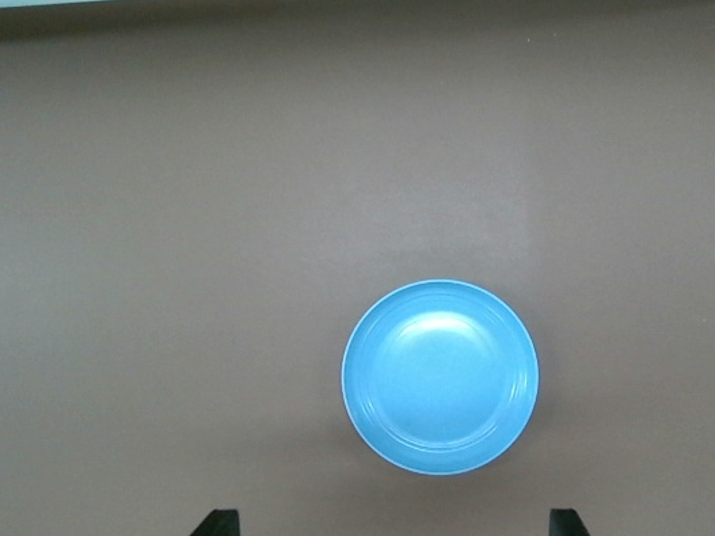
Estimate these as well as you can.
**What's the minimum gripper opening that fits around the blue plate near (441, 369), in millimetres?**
Approx. 196 mm.

